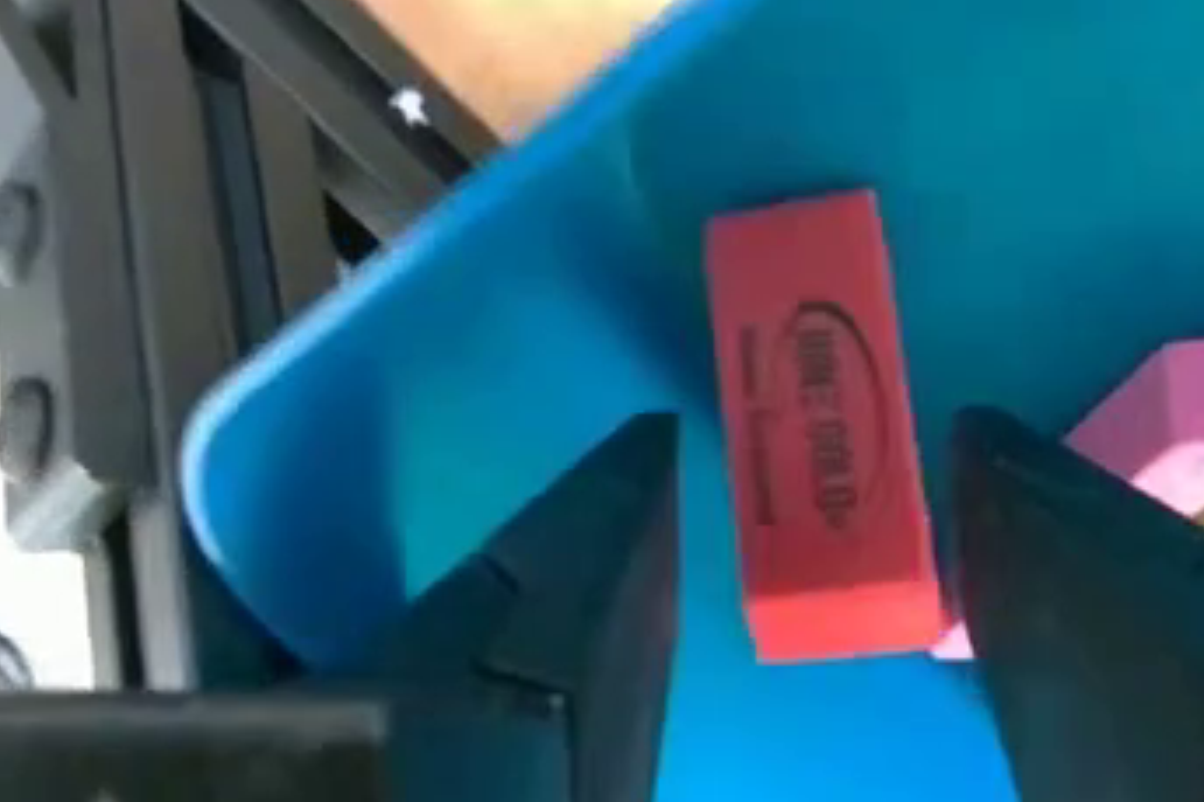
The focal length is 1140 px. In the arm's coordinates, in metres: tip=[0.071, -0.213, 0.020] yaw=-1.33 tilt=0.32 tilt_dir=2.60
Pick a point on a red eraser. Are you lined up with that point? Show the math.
Red eraser: at (824, 471)
Spot straight below the gripper: (804, 452)
Gap right in the image ≈ 0.001 m
Gap up in the image ≈ -0.002 m
Image right, in the arm's axes = (cos(yaw), sin(yaw)) = (cos(-1.33), sin(-1.33)) = (0.238, -0.971)
Image up, in the arm's axes = (-sin(yaw), cos(yaw)) = (0.971, 0.238)
Move = gap right × image right + gap up × image up = 0.001 × (0.238, -0.971) + (-0.002) × (0.971, 0.238) = (-0.002, -0.001) m
Target = tip + move = (0.071, -0.213) + (-0.002, -0.001) = (0.069, -0.214) m
Length of the move = √((-0.002)² + (-0.001)²) = 0.002 m
Lined up (within 0.02 m)? 0.002 < 0.02, so yes
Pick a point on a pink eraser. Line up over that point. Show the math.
Pink eraser: at (1177, 425)
Spot straight below the gripper: (804, 452)
Gap right in the image ≈ 0.038 m
Gap up in the image ≈ -0.006 m, ignoring height (the point only appears above the landing spot because of the viewpoint)
Image right, in the arm's axes = (cos(yaw), sin(yaw)) = (cos(-1.33), sin(-1.33)) = (0.238, -0.971)
Image up, in the arm's axes = (-sin(yaw), cos(yaw)) = (0.971, 0.238)
Move = gap right × image right + gap up × image up = 0.038 × (0.238, -0.971) + (-0.006) × (0.971, 0.238) = (0.003, -0.038) m
Target = tip + move = (0.071, -0.213) + (0.003, -0.038) = (0.074, -0.251) m
Length of the move = √(0.003² + (-0.038)²) = 0.038 m
Lined up already (within 0.02 m)? 0.038 ≥ 0.02, so no
